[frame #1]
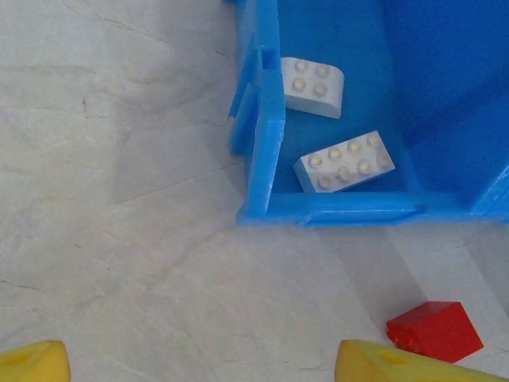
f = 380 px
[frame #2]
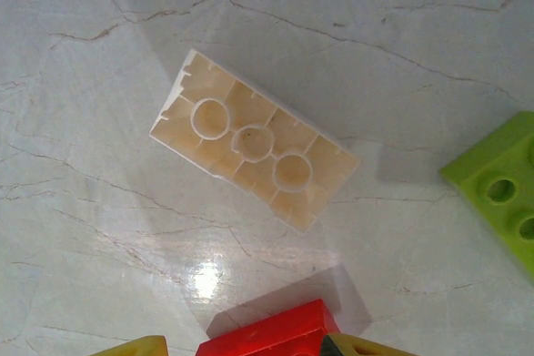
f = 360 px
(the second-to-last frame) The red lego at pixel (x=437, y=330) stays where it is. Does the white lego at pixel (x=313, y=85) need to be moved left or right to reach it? right
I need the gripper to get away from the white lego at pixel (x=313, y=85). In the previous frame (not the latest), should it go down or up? down
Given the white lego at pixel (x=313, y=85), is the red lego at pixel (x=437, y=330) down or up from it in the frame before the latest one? down
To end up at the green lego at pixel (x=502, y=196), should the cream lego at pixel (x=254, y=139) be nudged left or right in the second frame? right
